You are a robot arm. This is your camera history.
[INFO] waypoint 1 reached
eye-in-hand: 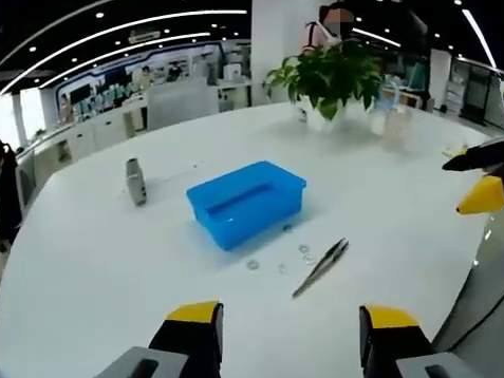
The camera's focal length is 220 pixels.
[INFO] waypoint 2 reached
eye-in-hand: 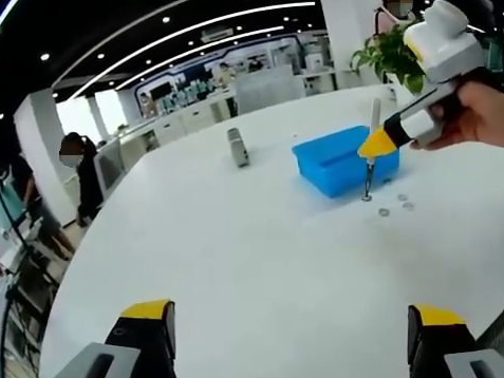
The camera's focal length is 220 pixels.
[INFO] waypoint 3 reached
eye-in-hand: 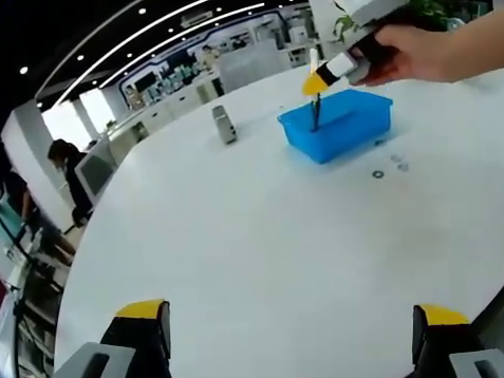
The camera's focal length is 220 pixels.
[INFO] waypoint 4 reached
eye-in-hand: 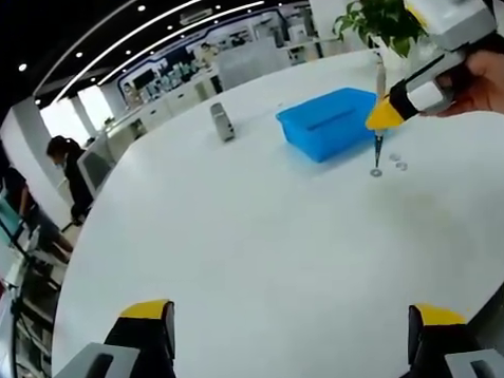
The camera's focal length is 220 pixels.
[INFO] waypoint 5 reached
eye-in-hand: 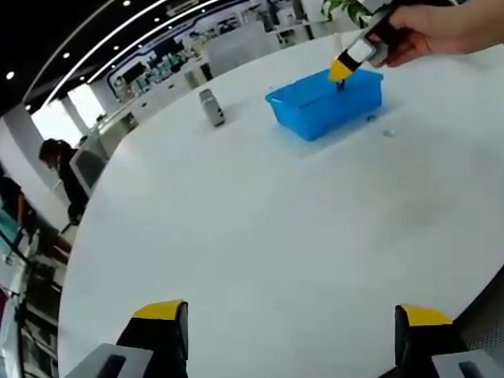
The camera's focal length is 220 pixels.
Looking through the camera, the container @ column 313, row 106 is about 270mm away.
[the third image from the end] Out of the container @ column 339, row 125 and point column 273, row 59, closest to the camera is the container @ column 339, row 125.
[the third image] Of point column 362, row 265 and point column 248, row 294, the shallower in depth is point column 362, row 265.
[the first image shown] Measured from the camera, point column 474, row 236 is 244mm away.
